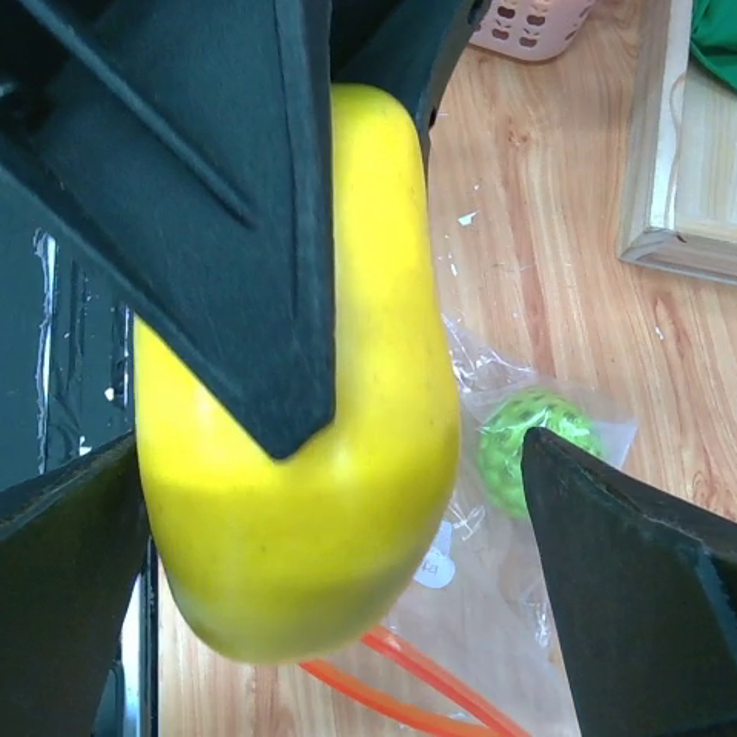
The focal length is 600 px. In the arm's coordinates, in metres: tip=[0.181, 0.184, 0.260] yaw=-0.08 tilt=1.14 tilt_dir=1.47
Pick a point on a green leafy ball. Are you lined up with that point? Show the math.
Green leafy ball: at (535, 407)
Spot straight below the gripper: (342, 443)
Gap right in the image: about 0.107 m
Gap up in the image: about 0.046 m
Image right, in the arm's axes = (cos(yaw), sin(yaw)) = (cos(-0.08), sin(-0.08)) = (0.997, -0.080)
Image up, in the arm's axes = (-sin(yaw), cos(yaw)) = (0.080, 0.997)
Move = gap right * image right + gap up * image up = 0.107 * (0.997, -0.080) + 0.046 * (0.080, 0.997) = (0.110, 0.037) m
Target = tip + move = (0.181, 0.184) + (0.110, 0.037) = (0.291, 0.221) m
Length of the move = sqrt(0.110^2 + 0.037^2) = 0.116 m
Lined up (within 0.02 m)? 0.116 >= 0.02, so no
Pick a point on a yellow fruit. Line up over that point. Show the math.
Yellow fruit: at (289, 553)
Spot straight below the gripper: (342, 443)
Gap right in the image: about -0.009 m
Gap up in the image: about -0.025 m
Image right, in the arm's axes = (cos(yaw), sin(yaw)) = (cos(-0.08), sin(-0.08)) = (0.997, -0.080)
Image up, in the arm's axes = (-sin(yaw), cos(yaw)) = (0.080, 0.997)
Move = gap right * image right + gap up * image up = -0.009 * (0.997, -0.080) + (-0.025) * (0.080, 0.997) = (-0.011, -0.024) m
Target = tip + move = (0.181, 0.184) + (-0.011, -0.024) = (0.170, 0.160) m
Length of the move = sqrt((-0.011)^2 + (-0.024)^2) = 0.026 m
Already lined up (within 0.02 m)? 0.026 >= 0.02, so no
